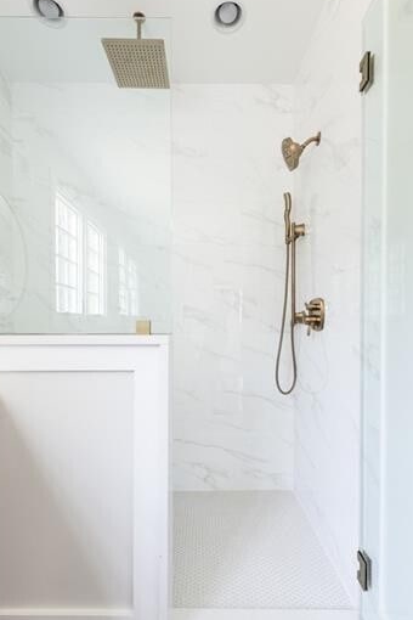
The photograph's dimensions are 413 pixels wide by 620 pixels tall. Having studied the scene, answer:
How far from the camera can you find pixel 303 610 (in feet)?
4.15

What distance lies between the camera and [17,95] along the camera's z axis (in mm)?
1485

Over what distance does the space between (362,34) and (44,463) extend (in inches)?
68.0

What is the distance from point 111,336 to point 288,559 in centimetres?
121

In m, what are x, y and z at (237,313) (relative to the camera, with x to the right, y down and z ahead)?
(0.18, 0.02, 2.21)

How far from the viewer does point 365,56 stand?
1175 millimetres

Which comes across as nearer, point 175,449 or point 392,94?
point 392,94

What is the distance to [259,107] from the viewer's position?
2.19 meters

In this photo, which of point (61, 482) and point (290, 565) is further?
point (290, 565)

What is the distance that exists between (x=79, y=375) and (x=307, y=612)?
3.64 feet

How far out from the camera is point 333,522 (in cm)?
151

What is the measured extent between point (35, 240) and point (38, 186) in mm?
207

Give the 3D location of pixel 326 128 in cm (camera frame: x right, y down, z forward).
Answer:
(53, -80, 162)

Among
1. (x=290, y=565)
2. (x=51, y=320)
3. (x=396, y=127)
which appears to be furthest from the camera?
(x=290, y=565)

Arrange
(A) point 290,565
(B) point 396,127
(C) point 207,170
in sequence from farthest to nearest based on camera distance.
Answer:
(C) point 207,170, (A) point 290,565, (B) point 396,127

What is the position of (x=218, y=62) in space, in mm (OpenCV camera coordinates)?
(63, -1345, 2016)

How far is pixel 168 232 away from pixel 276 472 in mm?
1601

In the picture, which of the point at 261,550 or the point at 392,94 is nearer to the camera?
the point at 392,94

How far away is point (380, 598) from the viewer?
110cm

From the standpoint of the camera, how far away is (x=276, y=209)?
2201mm

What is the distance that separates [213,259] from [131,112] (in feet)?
3.14

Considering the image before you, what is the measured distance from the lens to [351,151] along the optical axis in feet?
4.41

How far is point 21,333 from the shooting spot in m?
1.18
